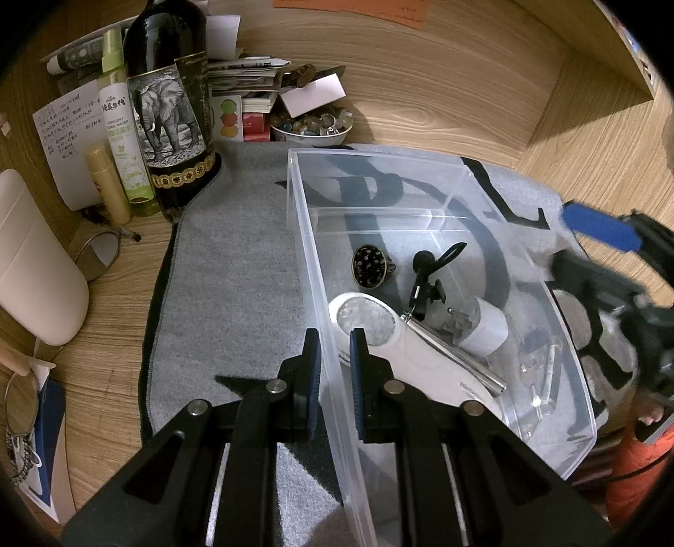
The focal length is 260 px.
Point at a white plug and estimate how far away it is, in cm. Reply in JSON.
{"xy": [484, 325], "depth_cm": 15.6}
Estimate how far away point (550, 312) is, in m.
0.130
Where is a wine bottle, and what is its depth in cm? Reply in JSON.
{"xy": [167, 105], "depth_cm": 12.9}
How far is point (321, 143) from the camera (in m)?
0.279
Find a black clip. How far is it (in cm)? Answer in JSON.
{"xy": [425, 278], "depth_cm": 19.4}
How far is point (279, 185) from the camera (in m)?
0.258
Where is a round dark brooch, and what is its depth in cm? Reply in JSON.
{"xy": [370, 266], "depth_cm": 19.5}
